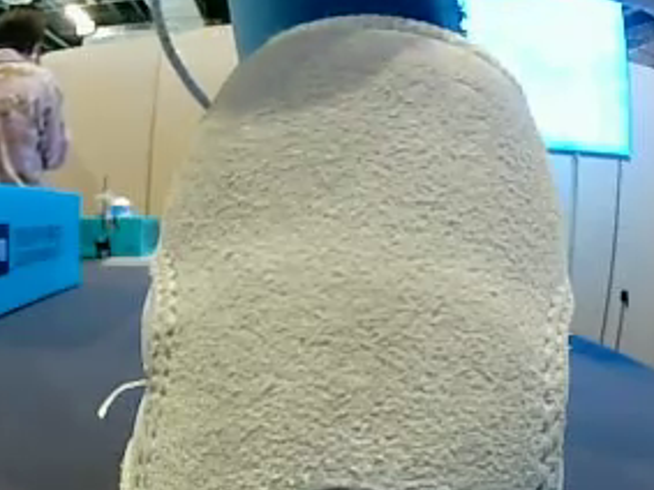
> Identify whichever of the spot at pixel <528, 199> and the spot at pixel <58, 347> lies farther from the camera.
spot at pixel <58, 347>
> Quick check: how far is the spot at pixel <567, 17> from the spot at pixel <306, 283>? Use inches.
72.6
> Along the viewing direction, how far away is the spot at pixel <410, 451>? Use inches.
2.7
> Report the depth value at the spot at pixel <241, 338>. Use inches.
3.0
> How far is the spot at pixel <645, 68> from me, looking through this camera? Use inches.
81.8
> Camera-wise, the spot at pixel <306, 283> or the spot at pixel <567, 17>, which is closer?
spot at pixel <306, 283>
> If you measured straight from the spot at pixel <410, 451> to the spot at pixel <645, 68> with a ruler, what would you get? Use inches.
110.3
